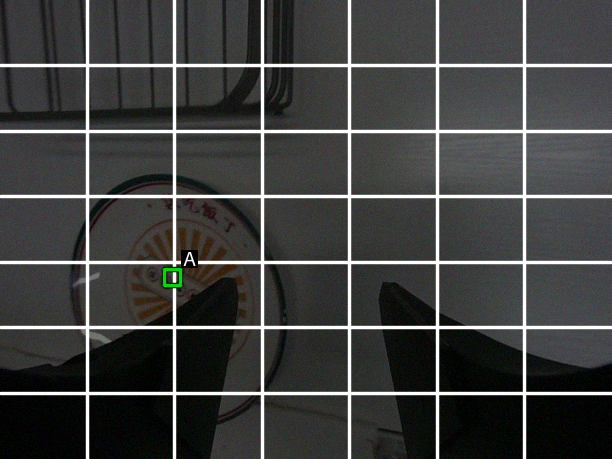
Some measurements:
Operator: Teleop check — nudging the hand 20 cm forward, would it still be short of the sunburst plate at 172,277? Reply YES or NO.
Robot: NO
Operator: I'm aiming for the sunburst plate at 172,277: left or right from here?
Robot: Left
